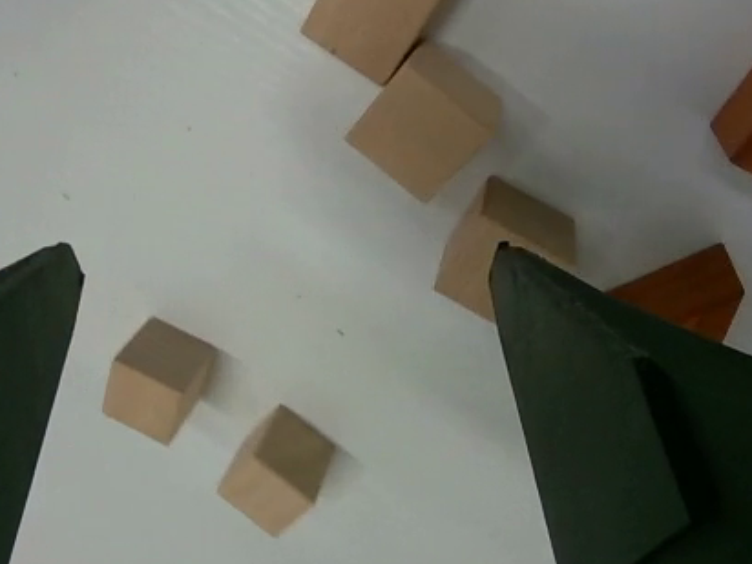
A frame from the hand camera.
If the gripper drifted off the small tan block at x=428, y=123 and ended up over the small tan cube at x=274, y=479, which way did it drift, left or right?
left

To approach the small tan cube at x=274, y=479 from the side facing the small tan block at x=428, y=123, do I come in from the left or right, in the camera view?
right

